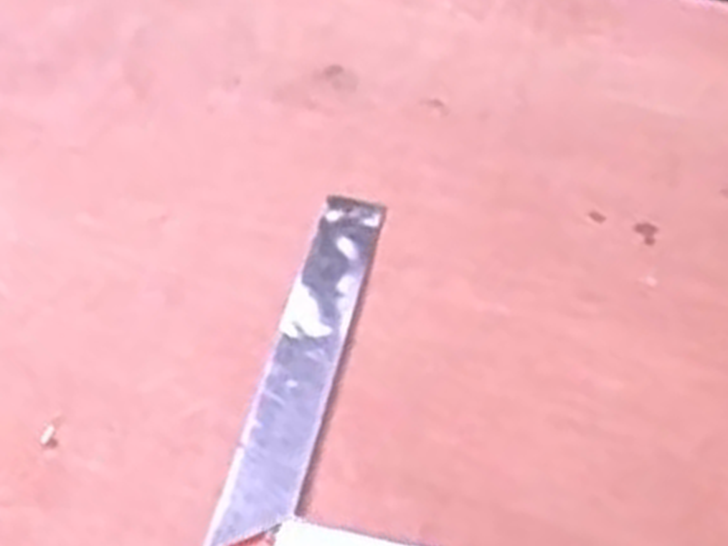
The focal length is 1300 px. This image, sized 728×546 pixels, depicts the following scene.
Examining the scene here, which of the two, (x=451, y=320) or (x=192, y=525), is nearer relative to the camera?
(x=192, y=525)

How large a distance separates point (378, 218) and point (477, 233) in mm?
66

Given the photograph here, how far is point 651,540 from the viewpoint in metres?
0.71

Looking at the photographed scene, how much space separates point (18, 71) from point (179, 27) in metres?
0.13

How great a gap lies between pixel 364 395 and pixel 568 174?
0.816ft

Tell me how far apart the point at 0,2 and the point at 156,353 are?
412 millimetres

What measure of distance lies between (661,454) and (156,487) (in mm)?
283

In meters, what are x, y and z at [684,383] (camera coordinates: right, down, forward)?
(0.187, 0.065, 0.782)

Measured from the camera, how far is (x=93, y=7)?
3.420 ft

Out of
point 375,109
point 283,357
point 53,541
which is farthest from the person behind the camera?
point 375,109

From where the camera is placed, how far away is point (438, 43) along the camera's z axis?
1.01 meters

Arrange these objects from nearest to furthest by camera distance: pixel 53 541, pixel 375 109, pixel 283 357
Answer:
1. pixel 53 541
2. pixel 283 357
3. pixel 375 109

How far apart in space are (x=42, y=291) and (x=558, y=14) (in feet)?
1.57

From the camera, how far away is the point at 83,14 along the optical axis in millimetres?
1036

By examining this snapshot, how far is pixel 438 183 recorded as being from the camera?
895mm

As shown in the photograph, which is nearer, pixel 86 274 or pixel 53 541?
pixel 53 541

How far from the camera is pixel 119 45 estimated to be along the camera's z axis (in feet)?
3.32

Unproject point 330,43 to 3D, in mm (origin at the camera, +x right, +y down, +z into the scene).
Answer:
(-26, -178, 1013)

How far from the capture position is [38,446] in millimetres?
719

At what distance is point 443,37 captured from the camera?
1020 mm

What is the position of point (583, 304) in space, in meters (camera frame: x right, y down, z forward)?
(0.136, 0.020, 0.823)

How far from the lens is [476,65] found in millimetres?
995

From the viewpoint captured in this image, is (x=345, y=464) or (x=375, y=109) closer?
(x=345, y=464)
